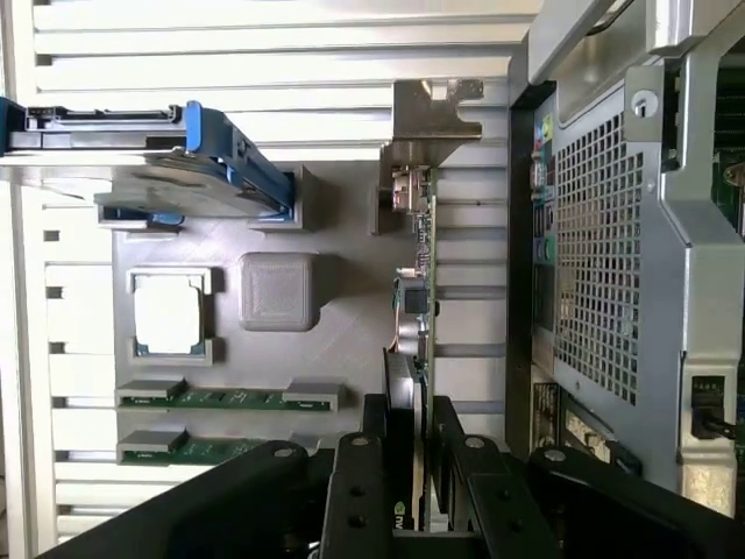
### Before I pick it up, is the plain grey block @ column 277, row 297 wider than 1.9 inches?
No

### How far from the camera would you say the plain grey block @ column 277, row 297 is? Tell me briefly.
That's 6.5 inches.

